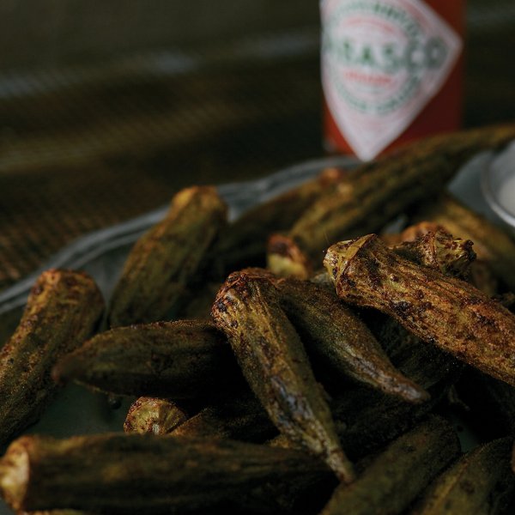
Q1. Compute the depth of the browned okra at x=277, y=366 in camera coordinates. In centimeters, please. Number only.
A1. 37.7

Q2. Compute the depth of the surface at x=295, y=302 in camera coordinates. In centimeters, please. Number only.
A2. 40.1

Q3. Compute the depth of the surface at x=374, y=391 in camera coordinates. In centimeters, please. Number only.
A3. 39.1

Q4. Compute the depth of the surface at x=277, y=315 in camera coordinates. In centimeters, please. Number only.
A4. 39.0

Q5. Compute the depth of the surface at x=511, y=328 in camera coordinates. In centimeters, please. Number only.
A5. 38.3

